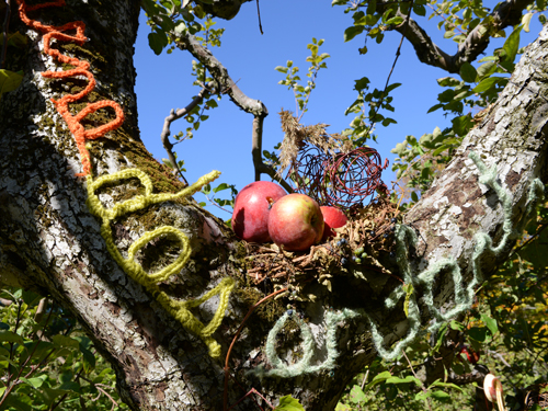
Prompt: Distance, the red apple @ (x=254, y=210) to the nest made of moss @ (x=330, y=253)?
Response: 124 millimetres

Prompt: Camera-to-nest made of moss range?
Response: 518 millimetres

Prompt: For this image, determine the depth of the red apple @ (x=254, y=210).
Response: 594 millimetres

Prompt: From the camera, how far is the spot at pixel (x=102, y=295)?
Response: 476 millimetres

